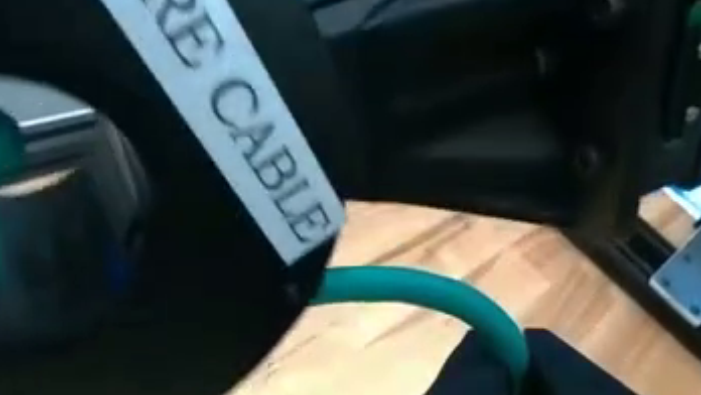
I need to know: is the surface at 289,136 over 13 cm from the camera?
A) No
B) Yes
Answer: A) No
